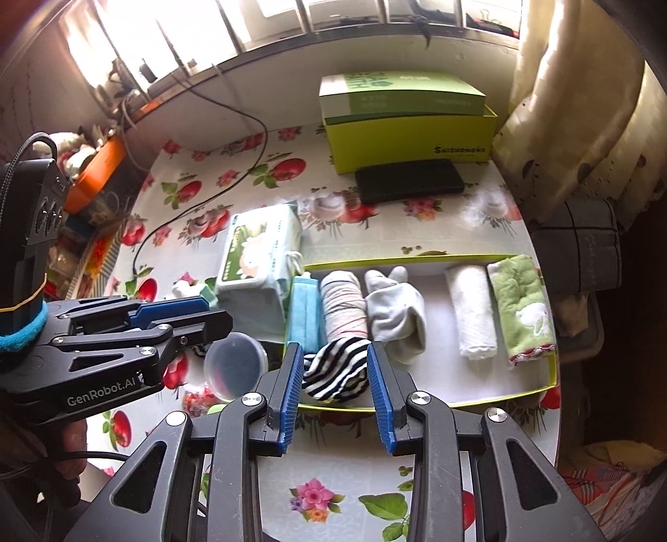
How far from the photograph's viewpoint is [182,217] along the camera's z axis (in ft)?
1.487

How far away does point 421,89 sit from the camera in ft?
0.854

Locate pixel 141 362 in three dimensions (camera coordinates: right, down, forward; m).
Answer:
(-0.076, 0.031, 0.077)

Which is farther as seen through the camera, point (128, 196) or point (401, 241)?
point (128, 196)

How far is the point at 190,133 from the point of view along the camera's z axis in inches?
19.18

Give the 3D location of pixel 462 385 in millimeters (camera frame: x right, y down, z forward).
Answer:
(132, 104, 224)

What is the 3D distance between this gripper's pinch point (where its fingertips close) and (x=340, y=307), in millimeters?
119

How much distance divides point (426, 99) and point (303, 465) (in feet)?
1.577

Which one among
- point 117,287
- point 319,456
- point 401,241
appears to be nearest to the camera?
point 319,456

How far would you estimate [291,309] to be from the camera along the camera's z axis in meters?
0.256

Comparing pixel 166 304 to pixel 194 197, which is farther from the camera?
pixel 194 197

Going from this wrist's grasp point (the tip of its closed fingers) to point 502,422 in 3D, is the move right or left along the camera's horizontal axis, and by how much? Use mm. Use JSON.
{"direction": "right", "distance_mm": 52}

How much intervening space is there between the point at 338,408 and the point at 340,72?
1.774 feet

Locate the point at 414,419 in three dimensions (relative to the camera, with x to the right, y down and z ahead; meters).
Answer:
(0.027, 0.045, 0.073)

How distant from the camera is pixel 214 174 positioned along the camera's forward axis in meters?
0.496

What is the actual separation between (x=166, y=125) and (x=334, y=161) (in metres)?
0.470

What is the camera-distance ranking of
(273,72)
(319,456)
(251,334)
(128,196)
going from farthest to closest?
(128,196)
(273,72)
(251,334)
(319,456)

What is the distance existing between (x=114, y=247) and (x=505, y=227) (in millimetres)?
805

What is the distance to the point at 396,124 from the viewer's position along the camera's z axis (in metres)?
0.313

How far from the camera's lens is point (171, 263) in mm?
398

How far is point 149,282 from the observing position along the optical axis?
0.392 metres

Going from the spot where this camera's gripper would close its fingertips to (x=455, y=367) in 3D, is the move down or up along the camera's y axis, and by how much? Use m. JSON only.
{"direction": "down", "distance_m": 0.051}

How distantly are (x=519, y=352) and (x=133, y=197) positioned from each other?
3.005 ft

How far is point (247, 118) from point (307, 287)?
1.515ft

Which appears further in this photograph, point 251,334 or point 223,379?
point 251,334

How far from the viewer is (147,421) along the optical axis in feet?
0.897

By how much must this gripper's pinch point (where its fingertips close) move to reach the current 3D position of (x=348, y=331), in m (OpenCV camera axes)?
(0.013, 0.008, 0.104)
